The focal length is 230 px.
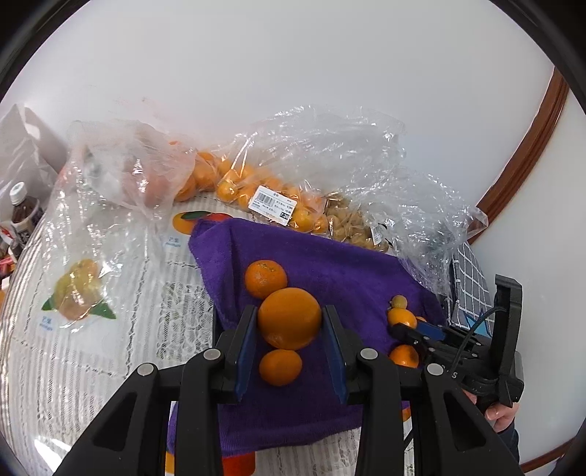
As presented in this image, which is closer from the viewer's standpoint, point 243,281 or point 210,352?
point 210,352

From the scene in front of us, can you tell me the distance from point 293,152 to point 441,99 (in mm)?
333

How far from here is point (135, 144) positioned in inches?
6.96

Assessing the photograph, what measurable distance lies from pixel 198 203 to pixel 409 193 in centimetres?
32.2

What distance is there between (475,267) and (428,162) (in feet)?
0.946

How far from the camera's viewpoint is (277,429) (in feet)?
0.411

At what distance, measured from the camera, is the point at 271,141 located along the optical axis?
0.289 m

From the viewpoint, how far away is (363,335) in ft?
0.803

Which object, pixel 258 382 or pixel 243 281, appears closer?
pixel 258 382

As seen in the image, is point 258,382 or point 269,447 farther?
point 258,382

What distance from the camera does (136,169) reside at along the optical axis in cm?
18.1

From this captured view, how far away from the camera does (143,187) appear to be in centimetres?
18.6

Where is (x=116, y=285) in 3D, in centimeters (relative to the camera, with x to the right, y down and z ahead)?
(-16.4, 3.0, 16.6)

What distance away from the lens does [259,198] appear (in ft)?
0.968

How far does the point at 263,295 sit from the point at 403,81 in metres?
0.410

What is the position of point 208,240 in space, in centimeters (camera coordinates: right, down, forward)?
(-8.0, -1.3, 21.3)

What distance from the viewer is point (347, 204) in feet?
1.130

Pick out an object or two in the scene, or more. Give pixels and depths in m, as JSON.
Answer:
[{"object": "purple towel", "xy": [330, 264], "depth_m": 0.290}, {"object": "tabletop", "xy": [110, 330], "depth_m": 0.140}, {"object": "mandarin", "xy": [266, 279], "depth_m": 0.207}]
